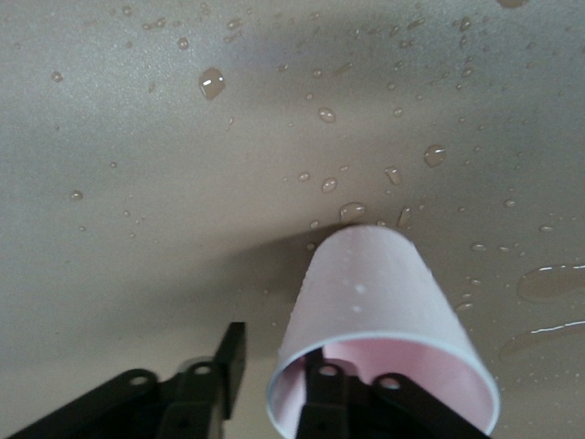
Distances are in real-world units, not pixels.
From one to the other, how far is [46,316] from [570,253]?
0.996 ft

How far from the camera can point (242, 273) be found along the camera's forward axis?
0.197 m

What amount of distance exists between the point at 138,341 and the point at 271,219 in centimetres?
11.5

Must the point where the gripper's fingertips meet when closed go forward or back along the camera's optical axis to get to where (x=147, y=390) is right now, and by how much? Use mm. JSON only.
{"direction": "back", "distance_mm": 54}

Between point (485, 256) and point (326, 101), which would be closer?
point (326, 101)

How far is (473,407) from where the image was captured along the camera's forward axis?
0.407 feet

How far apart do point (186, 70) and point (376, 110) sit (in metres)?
0.086

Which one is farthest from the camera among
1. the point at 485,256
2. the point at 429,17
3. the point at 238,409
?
the point at 238,409

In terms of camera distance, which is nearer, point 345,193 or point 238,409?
point 345,193

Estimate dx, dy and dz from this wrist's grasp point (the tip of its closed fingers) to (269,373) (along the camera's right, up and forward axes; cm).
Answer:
(-0.7, -3.5, 6.4)

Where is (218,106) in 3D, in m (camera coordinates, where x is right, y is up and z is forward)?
(-0.035, 0.053, 0.160)

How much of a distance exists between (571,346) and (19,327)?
0.343 metres

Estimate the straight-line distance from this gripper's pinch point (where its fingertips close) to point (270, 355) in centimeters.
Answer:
6.2

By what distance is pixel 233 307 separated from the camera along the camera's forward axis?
0.676 ft

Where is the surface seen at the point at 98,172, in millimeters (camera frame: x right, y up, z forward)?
(-96, 25, 171)

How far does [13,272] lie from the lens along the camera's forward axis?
191mm

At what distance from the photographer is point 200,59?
0.152 meters

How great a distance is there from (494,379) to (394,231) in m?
0.139

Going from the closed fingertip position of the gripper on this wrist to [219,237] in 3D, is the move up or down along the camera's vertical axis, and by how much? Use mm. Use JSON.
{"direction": "up", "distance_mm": 55}

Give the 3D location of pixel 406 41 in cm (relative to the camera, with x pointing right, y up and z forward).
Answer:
(4.8, 7.9, 15.2)

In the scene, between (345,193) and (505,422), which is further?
(505,422)

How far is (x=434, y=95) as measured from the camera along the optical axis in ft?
0.530

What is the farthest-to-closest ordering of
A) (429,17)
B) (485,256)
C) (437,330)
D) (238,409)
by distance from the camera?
(238,409) > (485,256) > (429,17) > (437,330)

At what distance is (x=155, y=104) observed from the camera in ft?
0.521

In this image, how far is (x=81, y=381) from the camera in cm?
22.5

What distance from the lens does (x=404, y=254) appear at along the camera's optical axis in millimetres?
166

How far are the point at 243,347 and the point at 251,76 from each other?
12.4 centimetres
